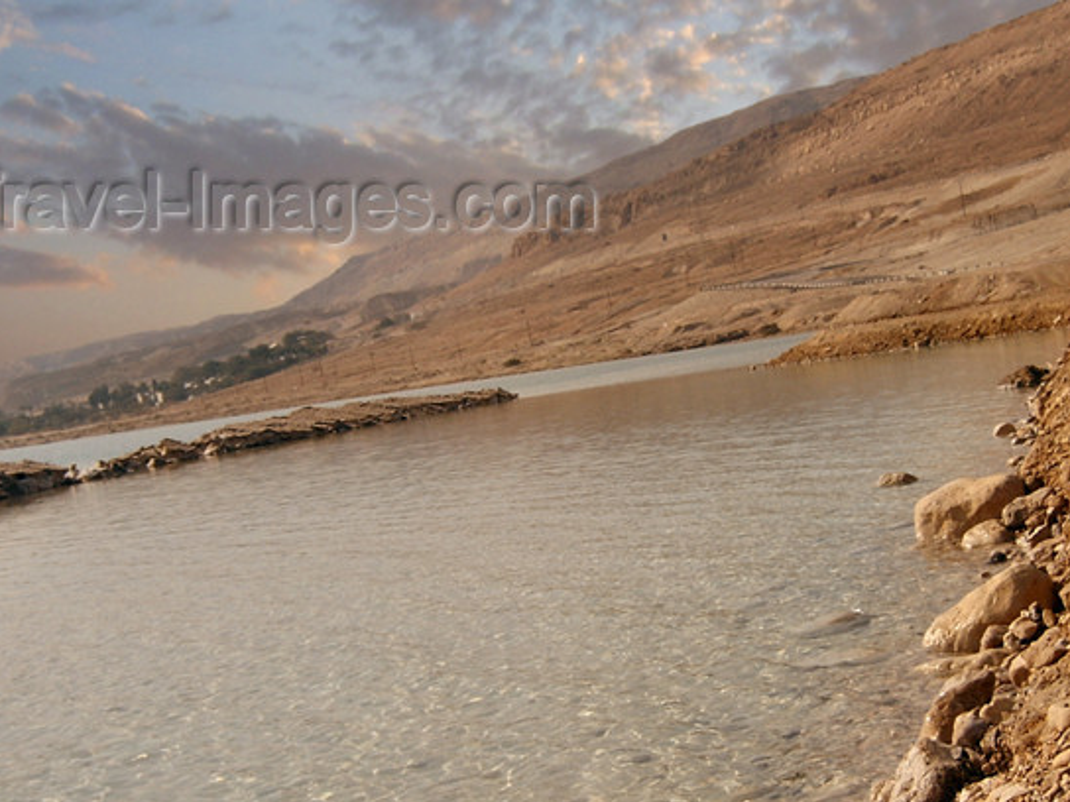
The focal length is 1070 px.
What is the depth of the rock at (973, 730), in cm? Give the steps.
Opposite edges: (953, 725), (991, 725)
Real span ≈ 28.4 cm
Span in pixels = 991 - 953 = 38 px
Depth = focal length * real span / span in pixels = 1070 * 28.4 / 38 = 799.7 cm
